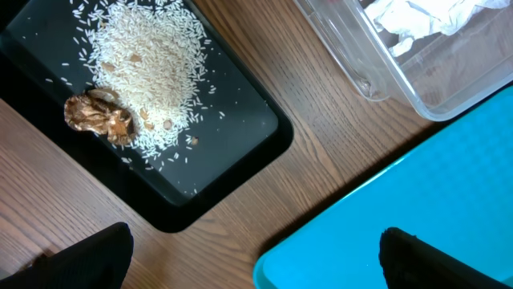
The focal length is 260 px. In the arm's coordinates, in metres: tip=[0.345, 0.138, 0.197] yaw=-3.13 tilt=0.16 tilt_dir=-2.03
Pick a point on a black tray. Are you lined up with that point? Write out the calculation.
Black tray: pixel (244, 140)
Where the gripper would land: (244, 119)
Gap right in the picture: about 0.001 m
Gap up in the picture: about -0.024 m
Picture right, in the arm's axes = (cos(yaw), sin(yaw)) = (cos(-3.13), sin(-3.13)) = (-1.000, -0.012)
Picture up, in the arm's axes = (-sin(yaw), cos(yaw)) = (0.012, -1.000)
Move = gap right * picture right + gap up * picture up = 0.001 * (-1.000, -0.012) + (-0.024) * (0.012, -1.000) = (-0.001, 0.024) m
New position = tip + move = (0.345, 0.138) + (-0.001, 0.024) = (0.344, 0.162) m
Length of the move = sqrt((-0.001)^2 + 0.024^2) = 0.024 m
Lined up (within 0.02 m)? 0.024 >= 0.02, so no
